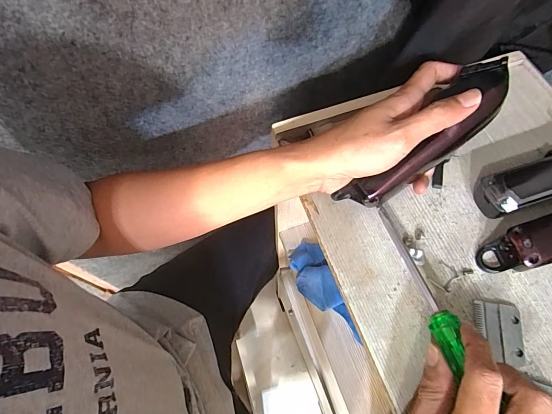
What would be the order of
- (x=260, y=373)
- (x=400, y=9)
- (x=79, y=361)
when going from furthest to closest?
1. (x=260, y=373)
2. (x=400, y=9)
3. (x=79, y=361)

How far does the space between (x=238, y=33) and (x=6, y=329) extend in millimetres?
337

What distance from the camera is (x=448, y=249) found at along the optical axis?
12.27 inches

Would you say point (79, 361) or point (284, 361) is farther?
point (284, 361)

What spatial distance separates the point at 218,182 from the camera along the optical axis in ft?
1.068

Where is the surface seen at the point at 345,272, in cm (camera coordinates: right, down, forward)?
(6.1, 5.7, 30.6)

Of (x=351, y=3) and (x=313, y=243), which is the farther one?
(x=313, y=243)

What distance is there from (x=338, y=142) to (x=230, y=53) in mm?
203

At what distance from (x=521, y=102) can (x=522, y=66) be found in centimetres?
4.8

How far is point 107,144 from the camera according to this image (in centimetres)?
45.2

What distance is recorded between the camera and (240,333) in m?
1.107

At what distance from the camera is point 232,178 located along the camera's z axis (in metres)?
0.319

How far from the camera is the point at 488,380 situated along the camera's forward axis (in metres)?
0.205

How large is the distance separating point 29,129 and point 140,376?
295 mm

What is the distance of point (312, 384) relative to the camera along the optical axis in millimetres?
1059

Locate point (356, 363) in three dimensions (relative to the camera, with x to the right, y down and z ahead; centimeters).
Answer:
(12.0, 23.3, 52.5)

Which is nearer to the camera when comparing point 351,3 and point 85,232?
point 85,232

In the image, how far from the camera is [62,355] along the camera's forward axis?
248 millimetres

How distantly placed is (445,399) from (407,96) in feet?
0.739

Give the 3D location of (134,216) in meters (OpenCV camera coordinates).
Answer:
(-0.146, 0.010, 0.360)

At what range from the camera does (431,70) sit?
299mm

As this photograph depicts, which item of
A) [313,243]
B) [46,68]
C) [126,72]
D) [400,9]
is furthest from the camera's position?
[313,243]

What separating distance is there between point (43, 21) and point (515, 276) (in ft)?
1.512
